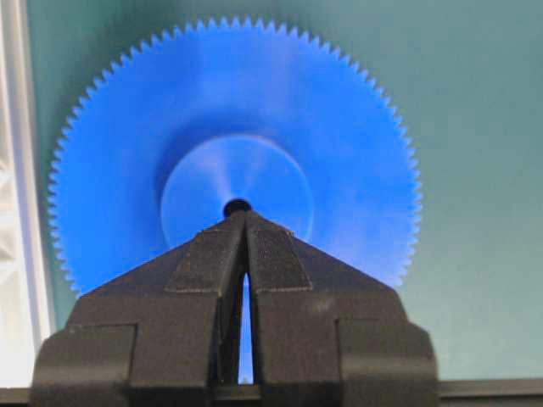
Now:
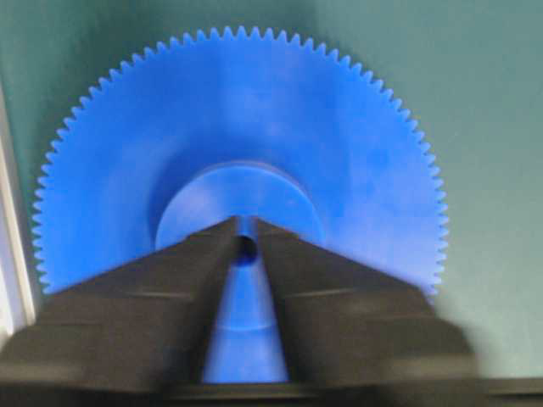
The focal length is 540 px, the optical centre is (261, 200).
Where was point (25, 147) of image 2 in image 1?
[45, 121]
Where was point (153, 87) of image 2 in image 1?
[164, 67]
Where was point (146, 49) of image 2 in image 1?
[160, 34]
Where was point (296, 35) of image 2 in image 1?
[292, 26]
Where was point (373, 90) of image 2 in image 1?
[358, 76]
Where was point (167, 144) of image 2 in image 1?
[175, 118]
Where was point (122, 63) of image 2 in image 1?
[137, 46]
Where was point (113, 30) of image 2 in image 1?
[130, 19]
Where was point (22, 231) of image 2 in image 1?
[38, 195]
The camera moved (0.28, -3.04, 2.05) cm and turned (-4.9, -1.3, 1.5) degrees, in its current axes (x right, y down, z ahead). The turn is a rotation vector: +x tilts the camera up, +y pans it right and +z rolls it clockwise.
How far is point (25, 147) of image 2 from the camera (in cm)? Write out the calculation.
In image 1: (45, 121)
Lens distortion: small
Without the rotation = (45, 121) rotated by (4.9, 1.3, -1.5) degrees = (53, 80)
Disparity in y = 80 - 147 = -67 px
Pixels from centre = 80 - 200 = -120 px
Depth = (focal length * move down - pixels from centre * move ahead) / disparity = (540 * (-3.04) - (-120) * 2.05) / (-67) = (-1641.6 - (-246)) / (-67) = -1395.6 / (-67) = 20.8 cm
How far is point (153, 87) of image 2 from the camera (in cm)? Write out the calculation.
In image 1: (164, 67)
Lens distortion: small
Without the rotation = (164, 67) rotated by (4.9, 1.3, -1.5) degrees = (170, 20)
Disparity in y = 20 - 87 = -67 px
Pixels from centre = 20 - 200 = -180 px
Depth = (focal length * move down - pixels from centre * move ahead) / disparity = (540 * (-3.04) - (-180) * 2.05) / (-67) = (-1641.6 - (-369)) / (-67) = -1272.6 / (-67) = 19.0 cm
